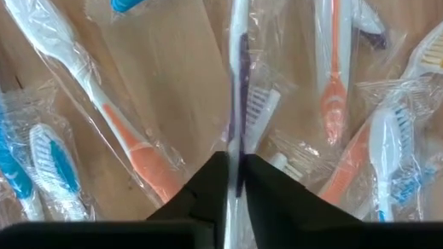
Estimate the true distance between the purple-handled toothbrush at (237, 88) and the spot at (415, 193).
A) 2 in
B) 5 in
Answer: B
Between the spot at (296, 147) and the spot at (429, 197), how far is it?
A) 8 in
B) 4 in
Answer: B
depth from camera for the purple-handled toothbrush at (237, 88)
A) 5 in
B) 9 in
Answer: A
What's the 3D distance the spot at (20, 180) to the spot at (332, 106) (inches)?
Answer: 6 in
